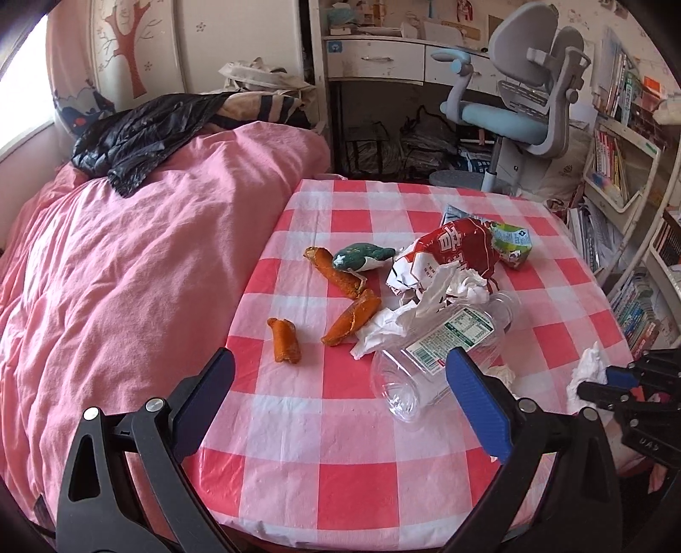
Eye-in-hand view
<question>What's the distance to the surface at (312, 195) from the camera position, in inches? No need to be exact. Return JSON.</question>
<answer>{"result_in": 17}</answer>
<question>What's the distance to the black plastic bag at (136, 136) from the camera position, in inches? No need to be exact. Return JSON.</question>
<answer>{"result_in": 20}</answer>
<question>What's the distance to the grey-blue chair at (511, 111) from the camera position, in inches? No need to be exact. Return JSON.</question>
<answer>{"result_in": 22}</answer>
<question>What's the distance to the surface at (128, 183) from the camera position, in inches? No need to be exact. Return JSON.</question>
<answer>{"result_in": 15}</answer>
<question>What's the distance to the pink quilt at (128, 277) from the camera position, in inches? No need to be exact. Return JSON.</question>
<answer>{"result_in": 9}</answer>
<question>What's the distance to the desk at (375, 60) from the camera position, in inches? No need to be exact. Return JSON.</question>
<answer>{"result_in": 32}</answer>
